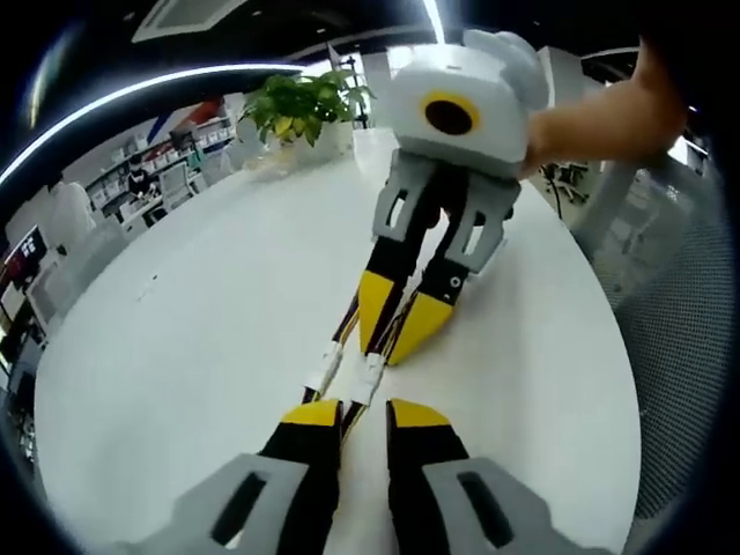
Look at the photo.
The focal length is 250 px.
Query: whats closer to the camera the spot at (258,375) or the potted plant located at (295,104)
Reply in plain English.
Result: Going with the spot at (258,375).
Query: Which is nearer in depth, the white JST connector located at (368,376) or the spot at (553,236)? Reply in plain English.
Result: The white JST connector located at (368,376) is closer.
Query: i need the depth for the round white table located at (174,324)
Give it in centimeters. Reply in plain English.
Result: About 20.2 cm.
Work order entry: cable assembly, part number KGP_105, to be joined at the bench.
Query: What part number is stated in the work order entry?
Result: KGP_105
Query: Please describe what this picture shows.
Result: In an office-like room, a hand-held gripper with yellow tips is positioned at wires with white connectors above a white table, while a second gripper reaches in from the bottom edge.
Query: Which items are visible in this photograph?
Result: Two grippers with yellow tips, wires with white connectors, a white table, a green leafy plant, a mesh chair, shelves and a person's arm are visible.
